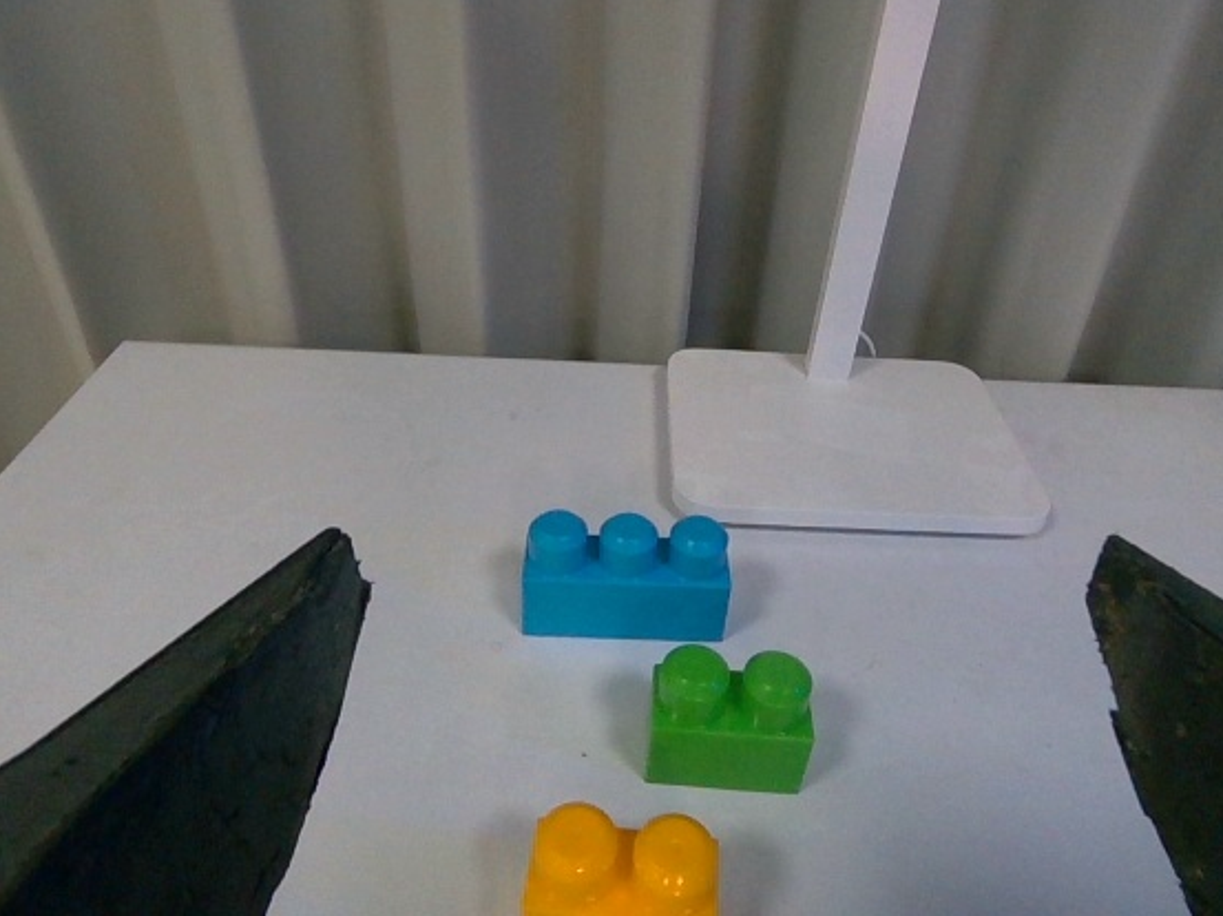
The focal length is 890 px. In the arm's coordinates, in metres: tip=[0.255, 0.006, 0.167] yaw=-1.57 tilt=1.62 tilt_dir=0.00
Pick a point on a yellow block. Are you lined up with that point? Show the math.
Yellow block: pixel (624, 870)
Where the gripper would land if lowered straight down: below the picture
Offset right in the picture ~ -0.007 m
Offset up in the picture ~ 0.101 m
Picture right, in the arm's axes = (cos(yaw), sin(yaw)) = (cos(-1.57), sin(-1.57)) = (0.001, -1.000)
Picture up, in the arm's axes = (-sin(yaw), cos(yaw)) = (1.000, 0.001)
Move = offset right * picture right + offset up * picture up = -0.007 * (0.001, -1.000) + 0.101 * (1.000, 0.001) = (0.101, 0.007) m
New position = tip + move = (0.255, 0.006) + (0.101, 0.007) = (0.356, 0.013) m
Distance to move = sqrt(0.101**2 + 0.007**2) = 0.101 m
Lined up (within 0.02 m)? 0.101 >= 0.02, so no
